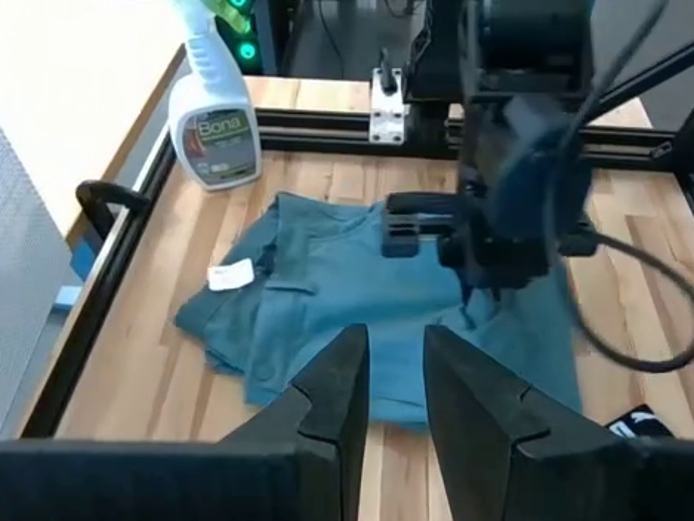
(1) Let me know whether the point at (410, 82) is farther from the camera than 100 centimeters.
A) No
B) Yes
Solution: A
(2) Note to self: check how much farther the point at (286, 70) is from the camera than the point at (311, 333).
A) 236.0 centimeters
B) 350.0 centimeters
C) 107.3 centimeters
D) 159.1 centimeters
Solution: D
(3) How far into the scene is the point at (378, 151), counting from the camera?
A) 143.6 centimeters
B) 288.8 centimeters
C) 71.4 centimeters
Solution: C
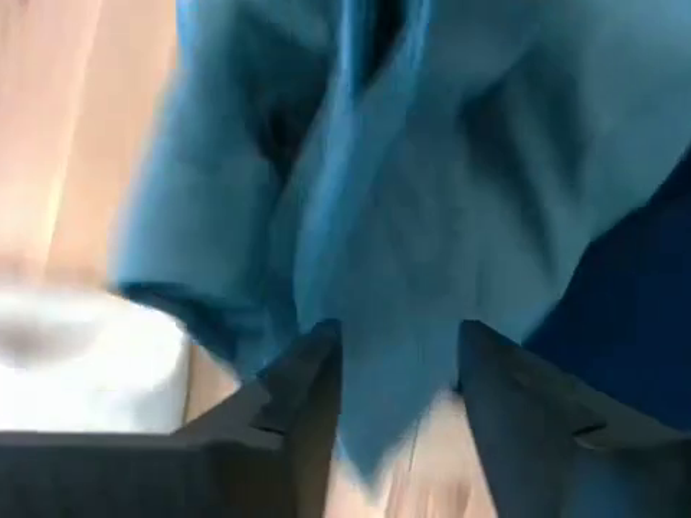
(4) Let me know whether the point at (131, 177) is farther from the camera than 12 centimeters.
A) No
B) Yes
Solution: B
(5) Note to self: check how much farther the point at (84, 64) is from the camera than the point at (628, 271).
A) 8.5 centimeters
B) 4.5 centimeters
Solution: B
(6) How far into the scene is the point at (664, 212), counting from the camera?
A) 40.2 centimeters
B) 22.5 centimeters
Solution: B
